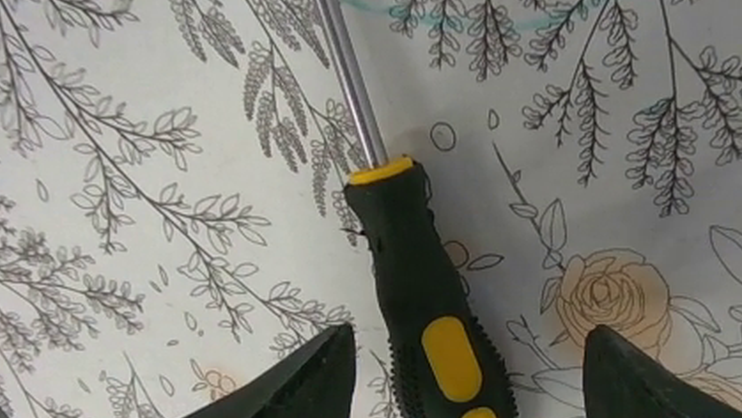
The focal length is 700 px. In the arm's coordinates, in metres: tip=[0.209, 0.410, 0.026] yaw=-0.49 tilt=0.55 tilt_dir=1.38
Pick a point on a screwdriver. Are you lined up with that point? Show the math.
Screwdriver: at (454, 394)
Where the gripper would land: (467, 336)
Error right in the picture ≈ -0.002 m
Error up in the picture ≈ -0.011 m
Picture right, in the arm's axes = (cos(yaw), sin(yaw)) = (cos(-0.49), sin(-0.49)) = (0.882, -0.471)
Picture up, in the arm's axes = (-sin(yaw), cos(yaw)) = (0.471, 0.882)
Move = error right × picture right + error up × picture up = -0.002 × (0.882, -0.471) + (-0.011) × (0.471, 0.882) = (-0.007, -0.009) m
Goal = tip + move = (0.209, 0.410) + (-0.007, -0.009) = (0.202, 0.401) m
Distance to move = √((-0.007)² + (-0.009)²) = 0.011 m
Lined up (within 0.02 m)? 0.011 < 0.02, so yes
